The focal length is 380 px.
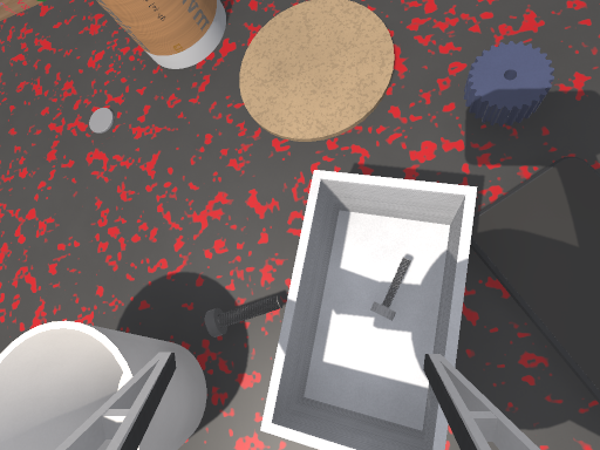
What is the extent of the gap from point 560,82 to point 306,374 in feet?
0.68

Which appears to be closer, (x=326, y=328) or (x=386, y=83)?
(x=326, y=328)

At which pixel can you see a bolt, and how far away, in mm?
[223, 320], 212 mm

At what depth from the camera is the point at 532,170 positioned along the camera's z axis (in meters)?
0.20

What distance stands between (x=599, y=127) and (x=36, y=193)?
0.36 m

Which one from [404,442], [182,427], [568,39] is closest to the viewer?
[404,442]

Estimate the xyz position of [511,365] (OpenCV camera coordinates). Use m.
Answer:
(0.101, 0.067, 0.182)

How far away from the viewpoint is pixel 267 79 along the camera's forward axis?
0.25 meters

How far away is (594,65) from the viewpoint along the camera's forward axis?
20.4 centimetres

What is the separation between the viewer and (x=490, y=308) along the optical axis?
0.624ft

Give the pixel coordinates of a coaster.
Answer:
[316, 69]

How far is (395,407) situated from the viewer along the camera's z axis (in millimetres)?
188

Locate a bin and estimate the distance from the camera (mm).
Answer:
(335, 331), 204 mm

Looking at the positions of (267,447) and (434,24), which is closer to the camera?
(267,447)

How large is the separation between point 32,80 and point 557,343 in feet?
1.32

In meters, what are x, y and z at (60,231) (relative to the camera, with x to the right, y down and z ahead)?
(-0.168, 0.005, 0.269)

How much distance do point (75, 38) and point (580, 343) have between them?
0.40 meters

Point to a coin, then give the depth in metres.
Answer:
(101, 120), 0.281 metres

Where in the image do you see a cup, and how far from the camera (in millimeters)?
[82, 377], 205 millimeters

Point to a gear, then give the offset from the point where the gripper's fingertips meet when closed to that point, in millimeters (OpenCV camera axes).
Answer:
(508, 83), offset (106, -112, 85)

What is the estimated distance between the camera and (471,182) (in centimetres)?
20.6

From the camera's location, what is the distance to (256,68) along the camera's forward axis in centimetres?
25.4

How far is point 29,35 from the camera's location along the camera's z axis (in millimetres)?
326
